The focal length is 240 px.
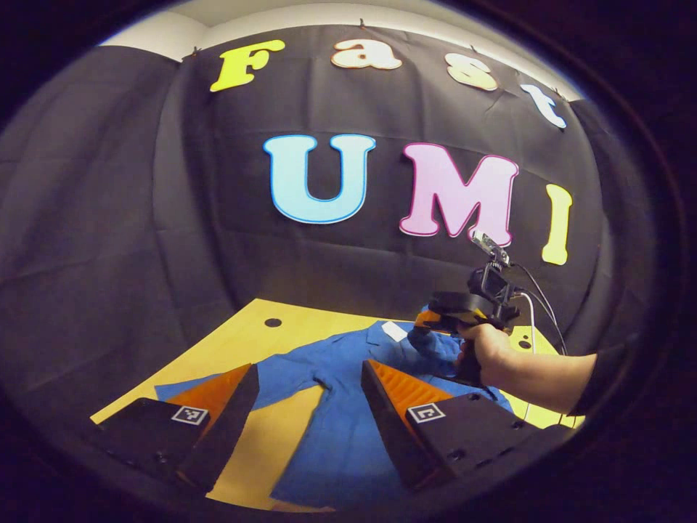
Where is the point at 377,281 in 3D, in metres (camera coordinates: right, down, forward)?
(0.090, 0.070, 0.716)

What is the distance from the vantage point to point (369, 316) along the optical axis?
76.5cm

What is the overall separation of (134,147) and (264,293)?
78.8 centimetres

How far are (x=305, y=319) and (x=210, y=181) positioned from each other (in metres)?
0.611

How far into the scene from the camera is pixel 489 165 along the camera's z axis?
538 mm

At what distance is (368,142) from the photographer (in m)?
0.565

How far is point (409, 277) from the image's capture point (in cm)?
70.3

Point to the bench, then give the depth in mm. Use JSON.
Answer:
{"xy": [249, 334], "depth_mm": 542}

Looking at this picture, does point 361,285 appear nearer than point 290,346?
No

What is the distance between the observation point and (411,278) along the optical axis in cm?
70.4

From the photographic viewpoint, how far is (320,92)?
1.683 ft

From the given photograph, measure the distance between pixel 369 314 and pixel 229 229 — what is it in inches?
22.86

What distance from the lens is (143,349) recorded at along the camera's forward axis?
50.6 cm

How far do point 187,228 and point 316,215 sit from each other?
0.469 meters

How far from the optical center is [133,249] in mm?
512

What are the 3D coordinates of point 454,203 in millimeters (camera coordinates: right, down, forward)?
(309, -186, 596)
